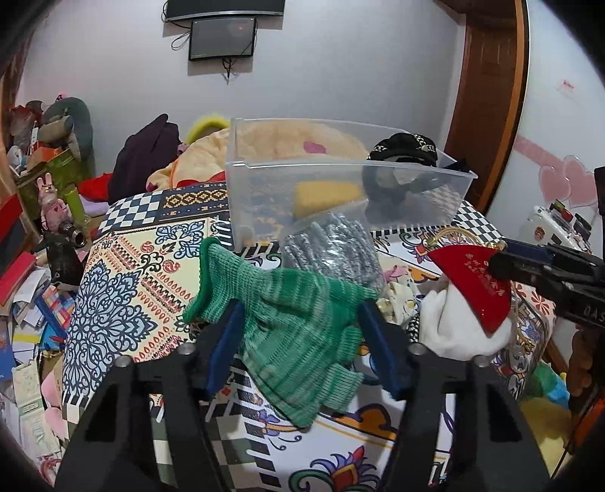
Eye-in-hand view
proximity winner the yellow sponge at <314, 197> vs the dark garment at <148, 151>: the yellow sponge
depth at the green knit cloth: 101 mm
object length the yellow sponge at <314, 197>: 47 mm
